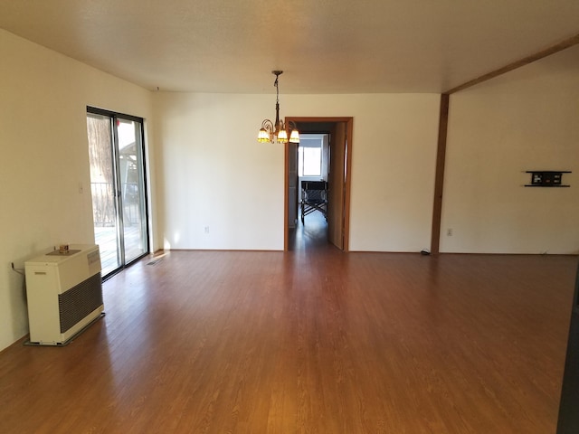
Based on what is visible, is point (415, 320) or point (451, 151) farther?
point (451, 151)

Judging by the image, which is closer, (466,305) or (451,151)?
(466,305)

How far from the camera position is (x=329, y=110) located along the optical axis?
17.7 ft

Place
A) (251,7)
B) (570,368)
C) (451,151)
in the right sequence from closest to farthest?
(570,368), (251,7), (451,151)

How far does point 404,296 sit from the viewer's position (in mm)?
3873

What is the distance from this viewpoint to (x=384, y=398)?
7.20 ft

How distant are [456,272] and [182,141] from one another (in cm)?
439

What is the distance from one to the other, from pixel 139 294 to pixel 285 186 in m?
2.67

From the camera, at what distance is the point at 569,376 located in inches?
64.6

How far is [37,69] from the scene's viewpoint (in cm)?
303

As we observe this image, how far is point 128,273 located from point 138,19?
10.3 feet

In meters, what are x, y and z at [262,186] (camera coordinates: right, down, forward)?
(-0.42, -0.48, 5.57)

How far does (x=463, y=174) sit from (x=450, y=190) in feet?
1.04

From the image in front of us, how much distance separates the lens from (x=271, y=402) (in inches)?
84.4

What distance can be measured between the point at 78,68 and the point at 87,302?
235 centimetres

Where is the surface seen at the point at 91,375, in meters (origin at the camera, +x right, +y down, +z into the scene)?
(-1.33, 1.07, 2.39)

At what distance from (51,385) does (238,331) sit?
133 cm

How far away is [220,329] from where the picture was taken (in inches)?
121

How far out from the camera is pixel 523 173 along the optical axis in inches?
215

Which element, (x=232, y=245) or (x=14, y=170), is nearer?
(x=14, y=170)

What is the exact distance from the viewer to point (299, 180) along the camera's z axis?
39.1 ft

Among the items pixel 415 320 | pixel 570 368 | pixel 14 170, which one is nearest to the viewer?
pixel 570 368

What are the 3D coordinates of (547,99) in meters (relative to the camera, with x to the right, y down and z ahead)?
(3.84, -1.76, 5.27)
